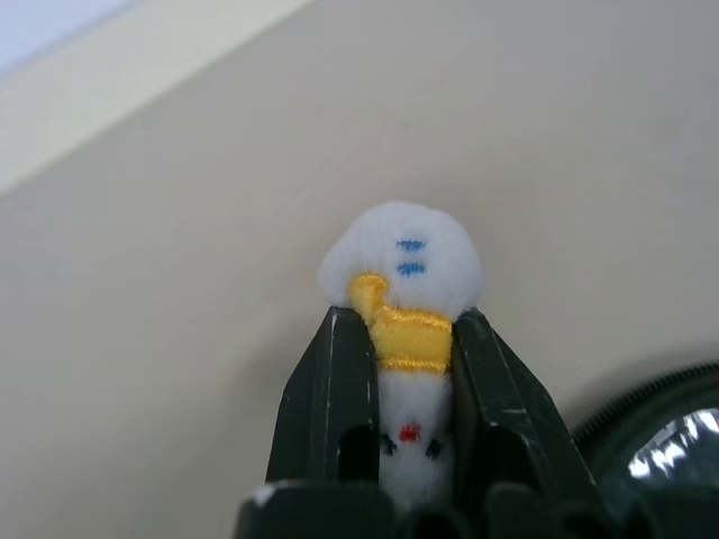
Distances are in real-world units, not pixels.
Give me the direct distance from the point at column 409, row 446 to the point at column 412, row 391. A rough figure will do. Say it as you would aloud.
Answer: one centimetre
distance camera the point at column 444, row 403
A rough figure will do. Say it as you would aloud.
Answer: eight centimetres
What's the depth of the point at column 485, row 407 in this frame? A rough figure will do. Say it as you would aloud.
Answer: six centimetres
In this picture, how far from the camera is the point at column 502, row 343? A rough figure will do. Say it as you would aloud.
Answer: eight centimetres
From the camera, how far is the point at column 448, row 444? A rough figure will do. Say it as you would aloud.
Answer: seven centimetres
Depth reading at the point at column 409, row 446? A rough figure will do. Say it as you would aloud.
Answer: seven centimetres
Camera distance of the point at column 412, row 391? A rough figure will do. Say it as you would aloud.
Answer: eight centimetres
